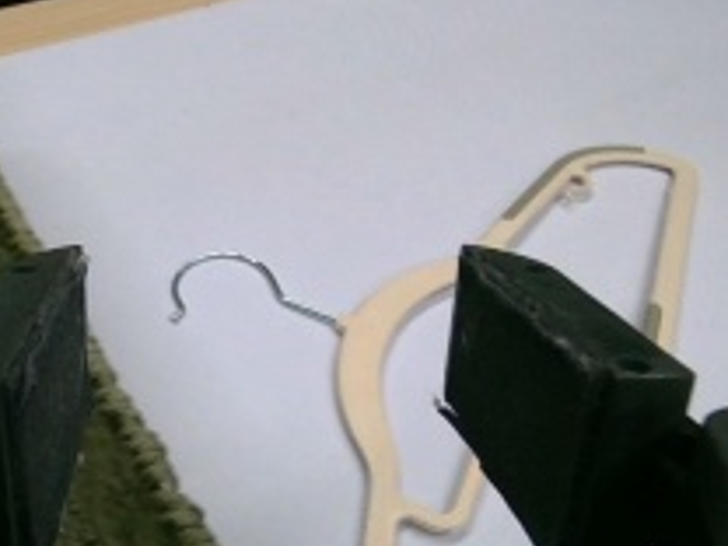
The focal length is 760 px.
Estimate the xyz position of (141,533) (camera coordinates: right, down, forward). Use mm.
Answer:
(-50, 59, 163)

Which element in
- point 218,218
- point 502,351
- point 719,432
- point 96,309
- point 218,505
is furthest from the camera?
point 218,218

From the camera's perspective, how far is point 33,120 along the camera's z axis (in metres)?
0.407

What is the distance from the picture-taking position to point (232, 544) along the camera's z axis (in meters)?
0.258

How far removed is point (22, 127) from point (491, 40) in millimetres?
323

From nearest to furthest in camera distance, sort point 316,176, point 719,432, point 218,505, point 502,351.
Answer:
point 719,432 → point 502,351 → point 218,505 → point 316,176

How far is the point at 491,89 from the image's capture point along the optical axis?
50.5 cm

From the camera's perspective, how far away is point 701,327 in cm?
38.0

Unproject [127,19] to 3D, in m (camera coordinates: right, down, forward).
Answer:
(-0.167, -0.180, 0.523)

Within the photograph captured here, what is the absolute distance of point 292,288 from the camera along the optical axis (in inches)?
13.79

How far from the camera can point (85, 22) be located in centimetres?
51.3

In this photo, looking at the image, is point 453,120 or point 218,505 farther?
point 453,120

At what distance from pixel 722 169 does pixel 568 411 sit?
17.26 inches

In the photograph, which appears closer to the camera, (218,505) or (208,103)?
(218,505)

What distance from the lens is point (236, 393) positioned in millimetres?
303

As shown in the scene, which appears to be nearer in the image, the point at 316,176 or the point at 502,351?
the point at 502,351

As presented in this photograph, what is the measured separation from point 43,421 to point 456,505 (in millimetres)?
224

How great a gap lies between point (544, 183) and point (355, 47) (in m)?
0.167

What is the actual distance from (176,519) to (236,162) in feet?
0.970

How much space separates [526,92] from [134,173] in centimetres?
25.7

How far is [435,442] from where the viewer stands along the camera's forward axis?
305 mm

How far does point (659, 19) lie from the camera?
0.615m

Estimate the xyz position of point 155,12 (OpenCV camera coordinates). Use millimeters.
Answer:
(-150, -187, 535)
